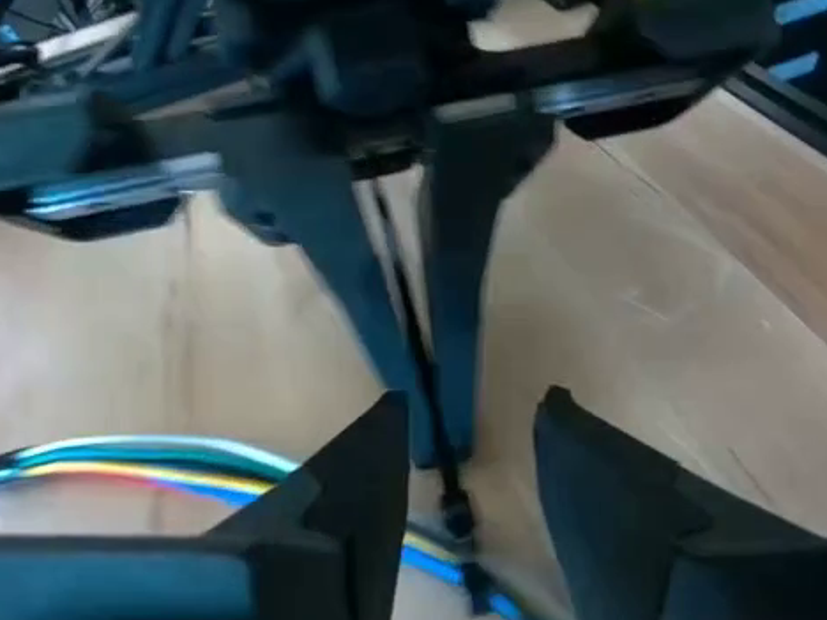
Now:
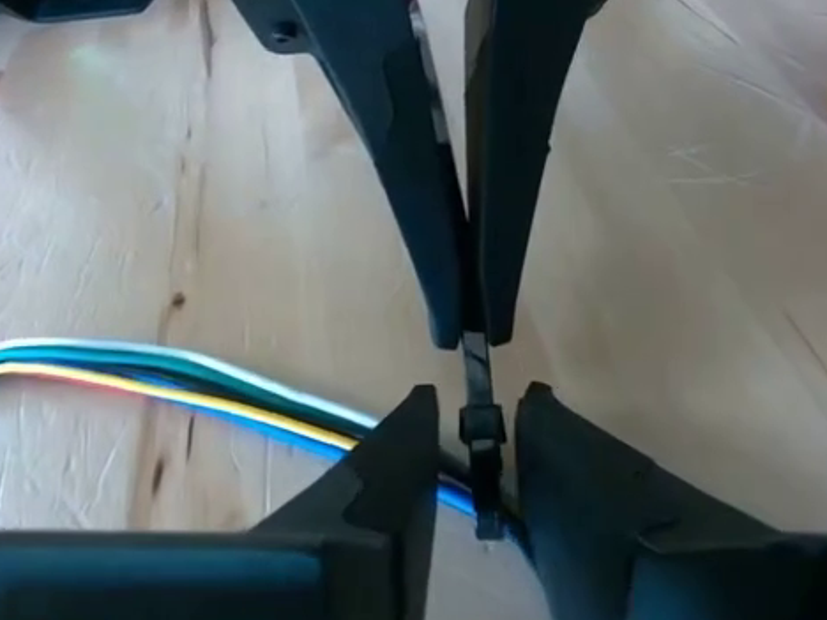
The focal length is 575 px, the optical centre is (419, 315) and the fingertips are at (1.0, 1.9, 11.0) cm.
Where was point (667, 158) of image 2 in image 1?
[612, 301]
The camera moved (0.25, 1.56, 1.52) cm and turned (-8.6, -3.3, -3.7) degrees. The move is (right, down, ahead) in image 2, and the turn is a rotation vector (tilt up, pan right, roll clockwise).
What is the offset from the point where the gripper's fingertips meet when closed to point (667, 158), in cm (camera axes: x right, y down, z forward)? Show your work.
In image 1: (612, 301)
Lens distortion: small
Without the rotation = (612, 301) rotated by (8.6, 3.3, 3.7) degrees = (656, 227)
Disparity in y = 227 - 158 = 69 px
Pixels from centre = 227 - 315 = -88 px
Depth = (focal length × move down - pixels from centre × move ahead) / disparity = (575 × 1.56 - (-88) × 1.52) / 69 = (897 - (-133.76)) / 69 = 1030.76 / 69 = 14.9 cm
Right of the camera = (x - centre x) × depth / focal length = (667 - 419) × 14.9 / 575 = 6.4 cm
Down from the camera = (y - centre y) × depth / focal length = (158 - 315) × 14.9 / 575 = -4.1 cm
From the fingertips = (right, down, depth) - fingertips = (6.4, -4.1, 14.9) - (1.0, 1.9, 11.0) = (5.4, -6.0, 3.9) cm
Would the fingertips close on that exact spot? no
